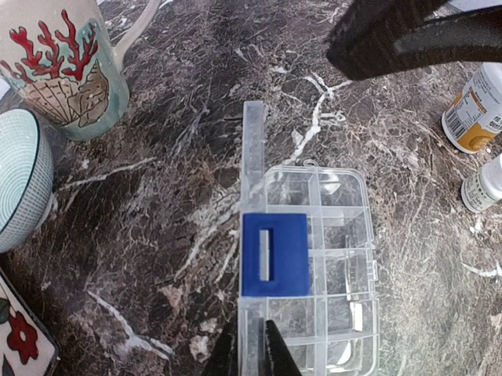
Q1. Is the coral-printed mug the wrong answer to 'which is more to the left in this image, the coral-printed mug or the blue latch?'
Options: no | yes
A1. no

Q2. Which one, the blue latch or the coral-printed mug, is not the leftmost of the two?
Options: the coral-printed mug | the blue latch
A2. the blue latch

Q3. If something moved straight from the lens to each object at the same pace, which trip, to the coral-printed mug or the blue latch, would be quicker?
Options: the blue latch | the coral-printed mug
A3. the blue latch

